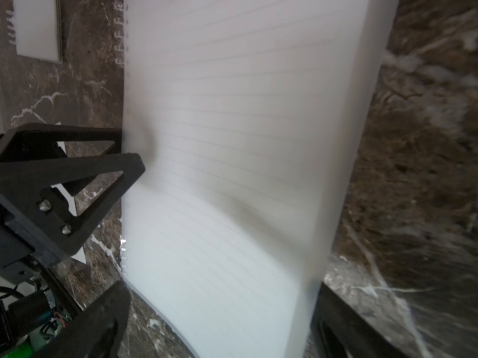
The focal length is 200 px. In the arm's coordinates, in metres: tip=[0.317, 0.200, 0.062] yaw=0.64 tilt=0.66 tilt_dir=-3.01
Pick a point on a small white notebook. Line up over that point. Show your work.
Small white notebook: at (250, 78)
Going straight down, the gripper lands at: (257, 249)
Error right in the image: about -0.004 m
Error up in the image: about 0.098 m
Image right, in the arm's axes = (cos(yaw), sin(yaw)) = (cos(0.64), sin(0.64)) = (0.802, 0.597)
Image up, in the arm's axes = (-sin(yaw), cos(yaw)) = (-0.597, 0.802)
Move = error right * image right + error up * image up = -0.004 * (0.802, 0.597) + 0.098 * (-0.597, 0.802) = (-0.062, 0.076) m
Goal = tip + move = (0.317, 0.200) + (-0.062, 0.076) = (0.255, 0.276) m
Length of the move = sqrt((-0.062)^2 + 0.076^2) = 0.098 m
Lined up already (within 0.02 m)? 0.098 >= 0.02, so no
